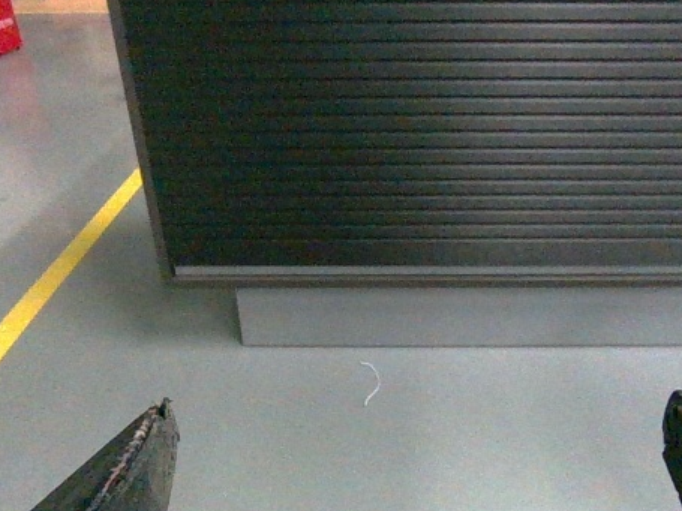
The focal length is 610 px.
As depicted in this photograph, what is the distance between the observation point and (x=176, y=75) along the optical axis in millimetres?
774

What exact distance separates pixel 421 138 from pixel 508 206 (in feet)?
0.52

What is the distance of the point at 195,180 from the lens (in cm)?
84.0

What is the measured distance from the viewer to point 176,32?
2.459 ft

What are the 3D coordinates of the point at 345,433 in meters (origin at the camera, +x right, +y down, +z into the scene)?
(0.006, 0.252, 0.839)

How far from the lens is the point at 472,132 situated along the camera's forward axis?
789 mm

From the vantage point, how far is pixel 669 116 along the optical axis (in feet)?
2.53

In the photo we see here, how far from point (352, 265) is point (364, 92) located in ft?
0.83

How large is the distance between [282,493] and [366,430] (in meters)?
0.15

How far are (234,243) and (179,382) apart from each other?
245mm

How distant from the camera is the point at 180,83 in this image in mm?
778

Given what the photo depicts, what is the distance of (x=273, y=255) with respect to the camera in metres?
0.89

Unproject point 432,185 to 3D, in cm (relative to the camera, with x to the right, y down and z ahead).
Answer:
(12.5, -9.6, 82.5)

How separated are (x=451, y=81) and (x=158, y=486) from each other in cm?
73.3

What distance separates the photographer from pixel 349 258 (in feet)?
2.91

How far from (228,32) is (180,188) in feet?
0.73

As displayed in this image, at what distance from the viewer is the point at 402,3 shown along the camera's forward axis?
72.0 cm

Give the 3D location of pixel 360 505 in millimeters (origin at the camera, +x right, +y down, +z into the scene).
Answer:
(24, 313, 736)
